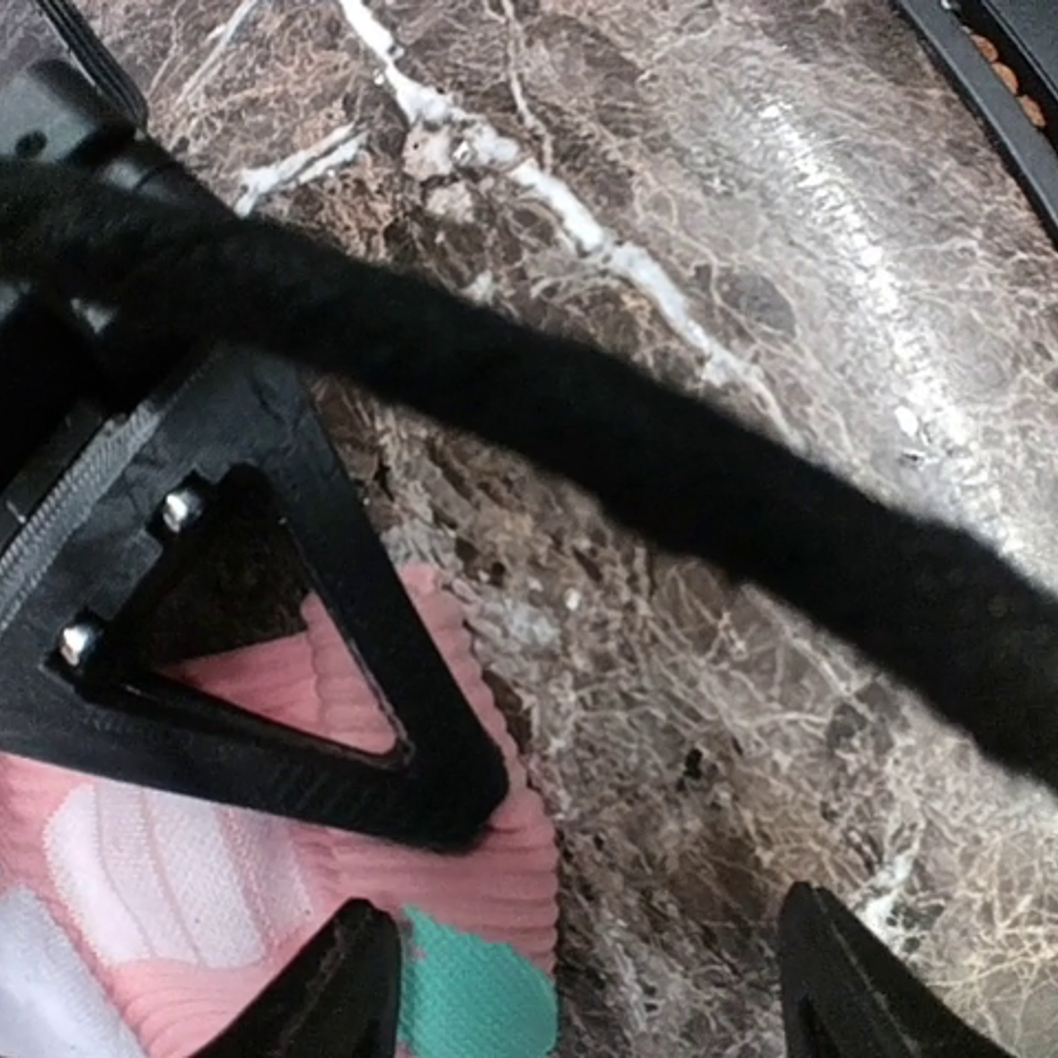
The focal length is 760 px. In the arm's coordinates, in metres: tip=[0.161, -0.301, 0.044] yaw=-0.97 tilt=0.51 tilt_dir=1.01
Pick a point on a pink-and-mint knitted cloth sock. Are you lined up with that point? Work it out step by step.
Pink-and-mint knitted cloth sock: at (117, 915)
Spot straight below the gripper: (631, 849)
Error right in the image ≈ -0.086 m
Error up in the image ≈ -0.012 m
Image right, in the arm's axes = (cos(yaw), sin(yaw)) = (cos(-0.97), sin(-0.97)) = (0.565, -0.825)
Image up, in the arm's axes = (-sin(yaw), cos(yaw)) = (0.825, 0.565)
Move = error right × image right + error up × image up = -0.086 × (0.565, -0.825) + (-0.012) × (0.825, 0.565) = (-0.058, 0.064) m
Goal = tip + move = (0.161, -0.301) + (-0.058, 0.064) = (0.103, -0.237) m
Distance to move = √((-0.058)² + 0.064²) = 0.086 m
Lined up (within 0.02 m)? 0.086 ≥ 0.02, so no
